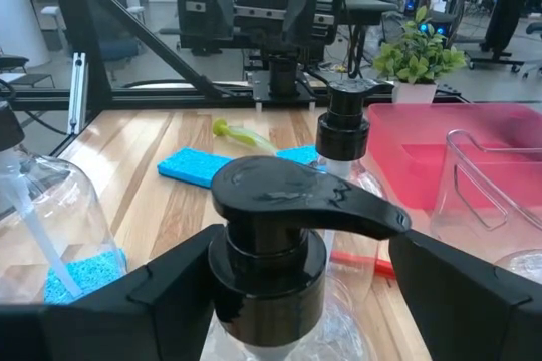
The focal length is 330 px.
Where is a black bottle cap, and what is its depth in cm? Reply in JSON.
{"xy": [278, 200], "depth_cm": 7.2}
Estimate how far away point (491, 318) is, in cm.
6.3
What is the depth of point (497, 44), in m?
4.238
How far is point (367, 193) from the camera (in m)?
0.078
